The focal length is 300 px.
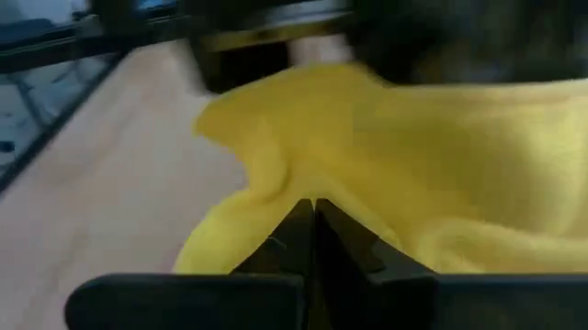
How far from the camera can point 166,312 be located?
0.036 m

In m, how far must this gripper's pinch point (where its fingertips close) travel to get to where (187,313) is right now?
0.077

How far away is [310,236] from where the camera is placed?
0.250 feet

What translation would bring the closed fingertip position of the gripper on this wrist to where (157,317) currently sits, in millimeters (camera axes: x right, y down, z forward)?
(-27, 0, -73)

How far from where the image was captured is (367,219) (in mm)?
107

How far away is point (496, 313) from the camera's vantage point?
37 millimetres

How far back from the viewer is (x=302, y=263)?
0.208 feet

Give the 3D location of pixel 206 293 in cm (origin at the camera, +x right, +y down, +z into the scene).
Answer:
(-1.0, 1.5, 3.5)

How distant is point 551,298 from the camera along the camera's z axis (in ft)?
0.119

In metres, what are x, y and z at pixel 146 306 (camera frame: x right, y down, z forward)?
(-0.017, 0.017, 0.035)

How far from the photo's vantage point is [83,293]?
35mm

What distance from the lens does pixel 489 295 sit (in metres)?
0.036

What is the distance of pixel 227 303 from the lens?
0.116 feet

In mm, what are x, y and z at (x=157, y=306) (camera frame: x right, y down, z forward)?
(-16, 17, 35)

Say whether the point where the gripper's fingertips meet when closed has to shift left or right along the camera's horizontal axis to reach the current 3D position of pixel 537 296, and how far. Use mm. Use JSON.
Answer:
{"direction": "right", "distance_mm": 19}

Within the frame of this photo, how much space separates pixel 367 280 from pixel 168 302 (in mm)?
37

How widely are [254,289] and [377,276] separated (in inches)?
1.26

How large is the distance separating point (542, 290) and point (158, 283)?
0.046 m
